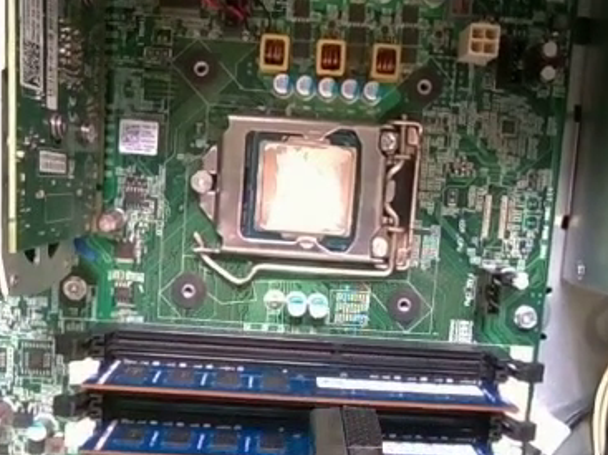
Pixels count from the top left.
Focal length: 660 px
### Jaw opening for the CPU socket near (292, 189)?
It's about 5.2 centimeters across.

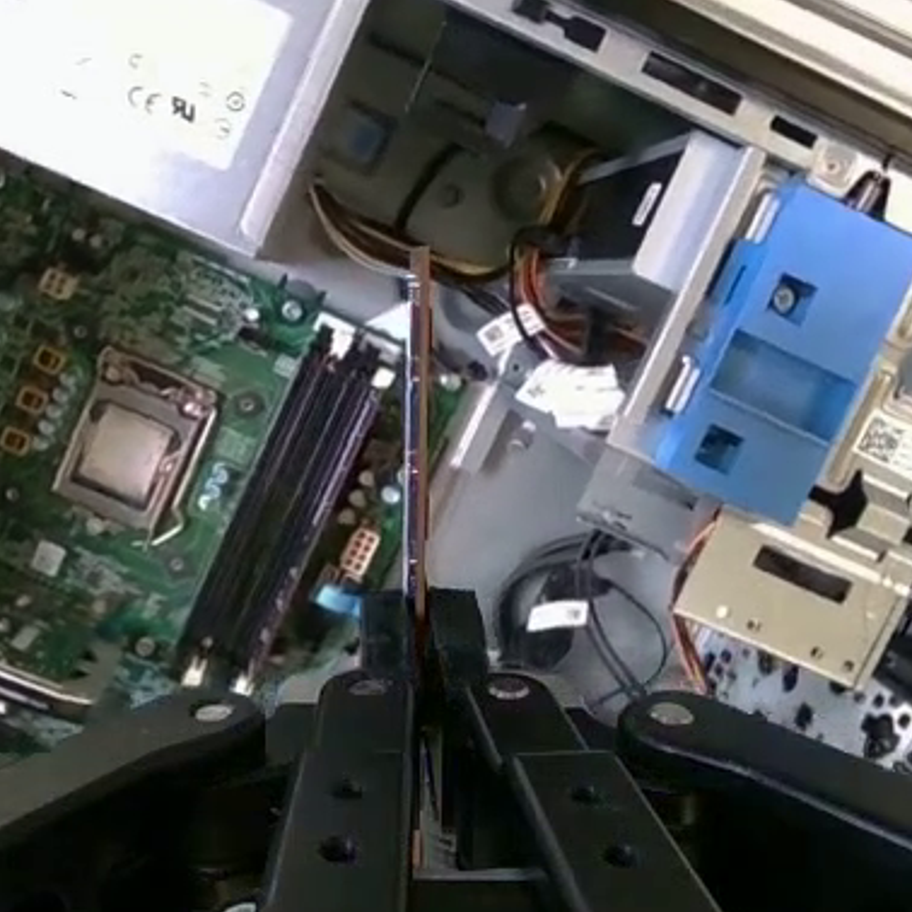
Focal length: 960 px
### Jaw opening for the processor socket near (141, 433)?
It's about 5.0 centimeters across.

